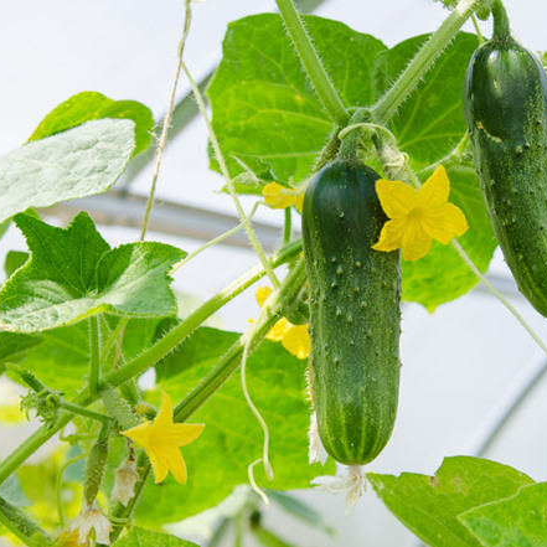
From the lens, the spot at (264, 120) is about 23.5in away.
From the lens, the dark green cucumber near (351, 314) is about 15.0in away.
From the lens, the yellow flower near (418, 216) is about 14.7in away.
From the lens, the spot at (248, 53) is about 22.7in away.
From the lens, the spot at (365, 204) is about 15.0in away.
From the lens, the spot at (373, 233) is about 15.2in away.
